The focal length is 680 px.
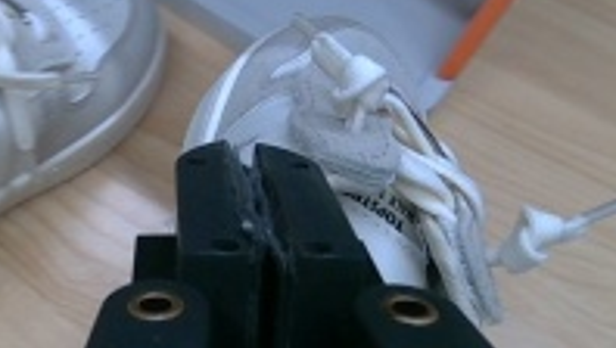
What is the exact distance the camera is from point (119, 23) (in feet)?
0.703

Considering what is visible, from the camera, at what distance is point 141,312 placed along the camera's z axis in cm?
7.1

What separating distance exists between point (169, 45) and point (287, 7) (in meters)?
0.049

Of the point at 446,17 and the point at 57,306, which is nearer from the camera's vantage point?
the point at 57,306

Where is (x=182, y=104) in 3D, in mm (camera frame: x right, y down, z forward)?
(-47, -26, 249)

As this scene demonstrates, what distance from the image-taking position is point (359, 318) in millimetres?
74

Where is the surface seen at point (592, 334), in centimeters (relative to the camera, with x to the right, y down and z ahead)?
(9.1, 5.2, 23.9)

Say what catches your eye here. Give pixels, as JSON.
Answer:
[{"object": "small shoe", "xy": [337, 163]}]

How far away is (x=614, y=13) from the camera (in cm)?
32.4

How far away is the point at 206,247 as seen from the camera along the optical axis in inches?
3.20

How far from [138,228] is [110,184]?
0.063 ft

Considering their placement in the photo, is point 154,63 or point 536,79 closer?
point 154,63

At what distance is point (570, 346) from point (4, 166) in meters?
0.186

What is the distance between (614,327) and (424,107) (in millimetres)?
96

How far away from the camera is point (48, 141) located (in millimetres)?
196

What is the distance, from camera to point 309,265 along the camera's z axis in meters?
0.080

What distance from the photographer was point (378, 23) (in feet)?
0.907

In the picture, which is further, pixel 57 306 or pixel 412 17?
pixel 412 17
